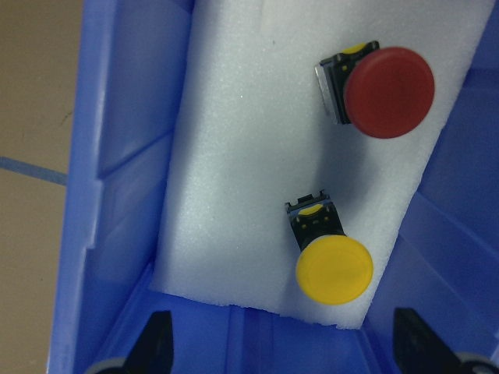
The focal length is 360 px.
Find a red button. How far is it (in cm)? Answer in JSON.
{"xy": [391, 86], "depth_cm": 15.1}
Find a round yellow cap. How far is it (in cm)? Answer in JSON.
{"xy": [335, 268], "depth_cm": 17.7}
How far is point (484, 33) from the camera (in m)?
0.214
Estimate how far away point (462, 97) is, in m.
0.221
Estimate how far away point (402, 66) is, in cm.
14.8
